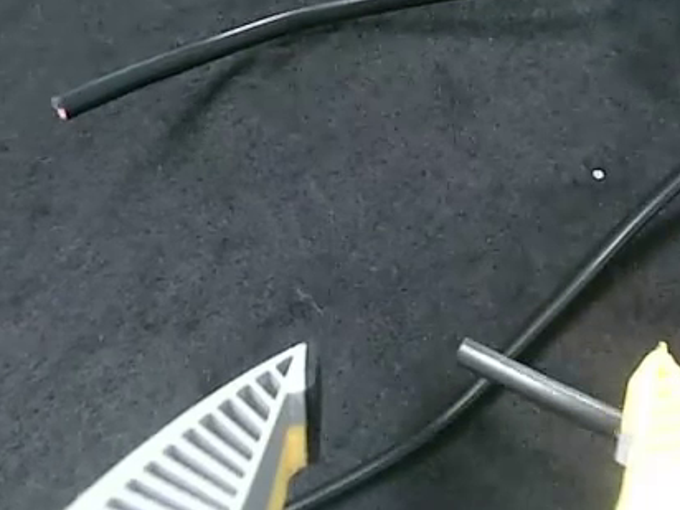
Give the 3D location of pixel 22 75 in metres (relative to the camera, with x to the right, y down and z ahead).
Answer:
(-0.078, -0.044, 0.185)

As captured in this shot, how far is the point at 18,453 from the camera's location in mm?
162

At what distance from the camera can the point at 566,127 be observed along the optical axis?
16.1cm

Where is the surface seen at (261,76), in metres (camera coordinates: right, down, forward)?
(-0.018, -0.042, 0.175)

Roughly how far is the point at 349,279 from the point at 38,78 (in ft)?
0.305

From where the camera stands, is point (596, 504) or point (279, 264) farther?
point (279, 264)

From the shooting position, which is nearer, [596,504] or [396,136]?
[596,504]

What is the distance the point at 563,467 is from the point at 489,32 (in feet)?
0.312

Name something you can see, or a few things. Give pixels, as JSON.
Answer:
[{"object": "black cable", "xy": [616, 241]}]

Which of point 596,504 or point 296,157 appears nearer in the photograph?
point 596,504

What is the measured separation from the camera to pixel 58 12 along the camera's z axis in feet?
0.616

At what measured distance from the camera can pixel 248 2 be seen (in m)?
0.180

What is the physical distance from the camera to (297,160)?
16.9 cm

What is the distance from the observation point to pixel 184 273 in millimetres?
166

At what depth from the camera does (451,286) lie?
15.7cm

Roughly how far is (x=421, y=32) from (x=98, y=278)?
0.092m

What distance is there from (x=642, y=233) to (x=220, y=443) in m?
0.097

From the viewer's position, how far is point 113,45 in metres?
0.183
